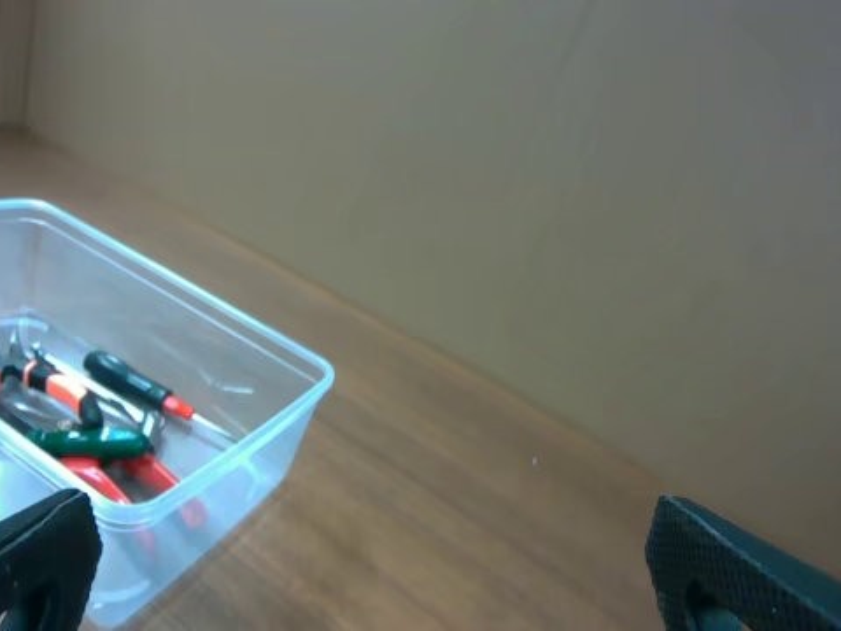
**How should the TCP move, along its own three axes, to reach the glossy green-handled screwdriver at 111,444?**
left 169 millimeters, down 155 millimeters, forward 221 millimeters

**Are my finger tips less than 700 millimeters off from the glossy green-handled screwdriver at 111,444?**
yes

